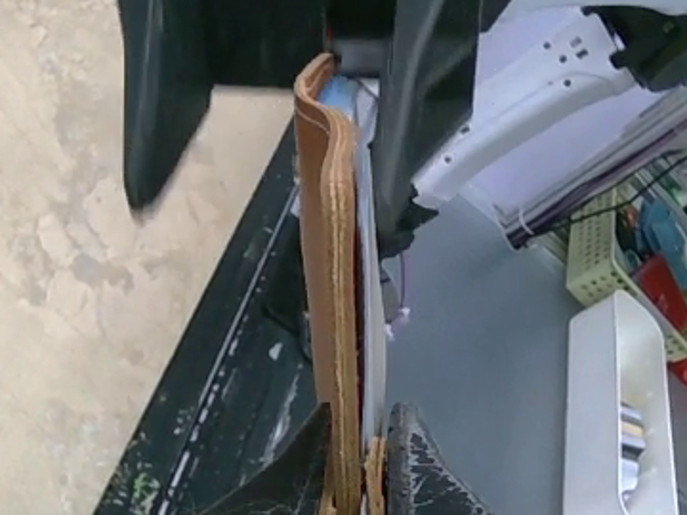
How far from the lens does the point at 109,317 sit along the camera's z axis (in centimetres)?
56.5

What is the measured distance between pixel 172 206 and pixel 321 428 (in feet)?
1.827

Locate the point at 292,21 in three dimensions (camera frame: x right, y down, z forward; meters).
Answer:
(-0.016, -0.075, 0.243)

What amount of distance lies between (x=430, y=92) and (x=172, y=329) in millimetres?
417

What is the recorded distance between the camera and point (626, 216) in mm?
1109

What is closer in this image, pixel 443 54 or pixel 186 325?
pixel 443 54

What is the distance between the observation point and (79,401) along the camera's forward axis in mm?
519

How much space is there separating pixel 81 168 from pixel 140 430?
22.0 cm

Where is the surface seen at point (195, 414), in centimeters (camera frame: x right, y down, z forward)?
(-11.1, 12.0, 56.9)

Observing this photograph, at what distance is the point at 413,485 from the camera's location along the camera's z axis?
0.096 m

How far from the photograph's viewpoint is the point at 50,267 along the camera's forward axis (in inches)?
21.89

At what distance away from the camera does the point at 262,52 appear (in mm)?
250

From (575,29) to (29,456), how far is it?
18.76 inches

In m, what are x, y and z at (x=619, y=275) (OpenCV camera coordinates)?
(0.363, 0.024, 0.948)

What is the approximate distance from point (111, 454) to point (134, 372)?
6.5cm

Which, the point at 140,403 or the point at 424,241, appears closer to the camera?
the point at 140,403

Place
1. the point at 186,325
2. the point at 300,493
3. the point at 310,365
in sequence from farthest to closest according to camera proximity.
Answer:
the point at 310,365 > the point at 186,325 > the point at 300,493

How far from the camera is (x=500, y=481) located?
2.405 feet

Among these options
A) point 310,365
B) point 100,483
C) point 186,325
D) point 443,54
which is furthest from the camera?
point 310,365

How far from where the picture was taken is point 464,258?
894 mm

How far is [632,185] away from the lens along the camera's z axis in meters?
1.195

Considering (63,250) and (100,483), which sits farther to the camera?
(63,250)

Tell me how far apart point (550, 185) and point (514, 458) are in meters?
0.374
